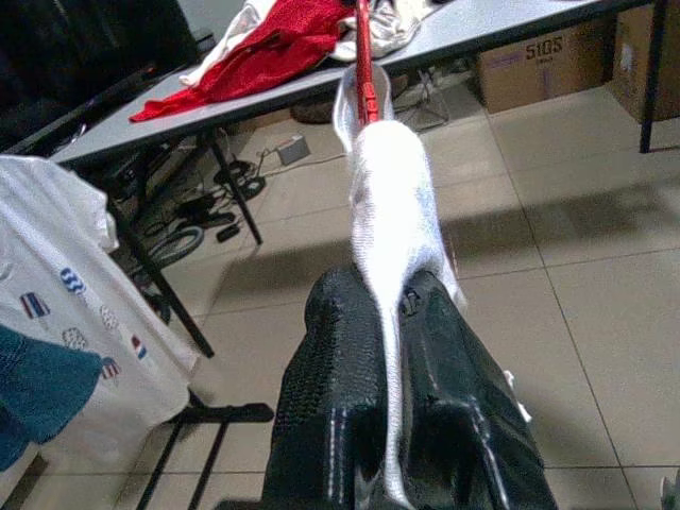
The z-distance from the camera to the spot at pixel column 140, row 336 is 85.6 cm.
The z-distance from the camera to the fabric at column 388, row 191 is 8.9 cm.
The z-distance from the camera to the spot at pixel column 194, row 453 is 104.7 cm.
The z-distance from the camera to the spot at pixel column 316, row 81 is 78.0 cm.
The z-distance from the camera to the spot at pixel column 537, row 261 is 123.6 cm.
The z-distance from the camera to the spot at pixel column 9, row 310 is 71.2 cm.
